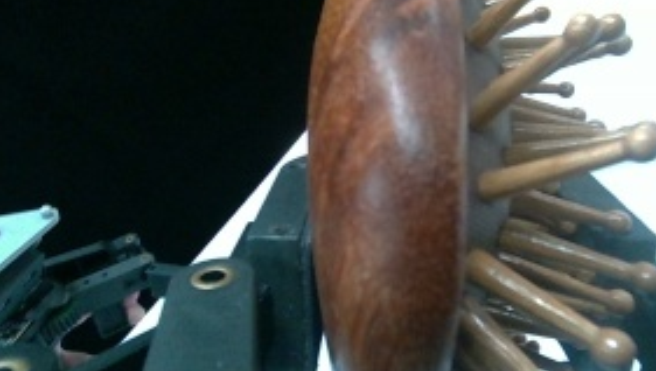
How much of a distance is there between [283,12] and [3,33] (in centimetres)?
57.9

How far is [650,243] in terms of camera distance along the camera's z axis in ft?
0.242

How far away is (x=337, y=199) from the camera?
2.42 inches

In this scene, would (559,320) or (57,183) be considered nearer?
(559,320)

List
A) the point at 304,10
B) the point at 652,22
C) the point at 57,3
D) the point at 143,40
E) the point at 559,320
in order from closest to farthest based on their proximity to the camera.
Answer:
the point at 559,320
the point at 652,22
the point at 57,3
the point at 143,40
the point at 304,10

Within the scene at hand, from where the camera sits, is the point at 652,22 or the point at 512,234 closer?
the point at 512,234

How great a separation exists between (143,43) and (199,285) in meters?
1.158

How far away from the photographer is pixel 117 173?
1.182 metres

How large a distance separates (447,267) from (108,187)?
1227 mm

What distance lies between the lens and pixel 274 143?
1355mm

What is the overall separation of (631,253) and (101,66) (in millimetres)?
1173

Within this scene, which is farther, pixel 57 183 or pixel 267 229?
pixel 57 183

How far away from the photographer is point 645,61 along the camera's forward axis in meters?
0.345

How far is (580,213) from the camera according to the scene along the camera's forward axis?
0.076 m

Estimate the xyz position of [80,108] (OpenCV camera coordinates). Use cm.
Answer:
(-51.0, -16.2, 110.3)

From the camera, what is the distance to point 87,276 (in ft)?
1.060

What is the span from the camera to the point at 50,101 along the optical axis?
1072 millimetres

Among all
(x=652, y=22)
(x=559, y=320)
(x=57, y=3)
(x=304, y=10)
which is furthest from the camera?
(x=304, y=10)

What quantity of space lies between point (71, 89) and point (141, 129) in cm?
15.8

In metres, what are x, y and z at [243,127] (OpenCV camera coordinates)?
(-0.206, -0.148, 1.297)

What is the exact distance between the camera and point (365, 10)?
0.062m

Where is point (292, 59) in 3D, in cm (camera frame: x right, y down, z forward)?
(-8.7, -32.5, 131.3)

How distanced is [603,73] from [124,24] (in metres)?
0.995
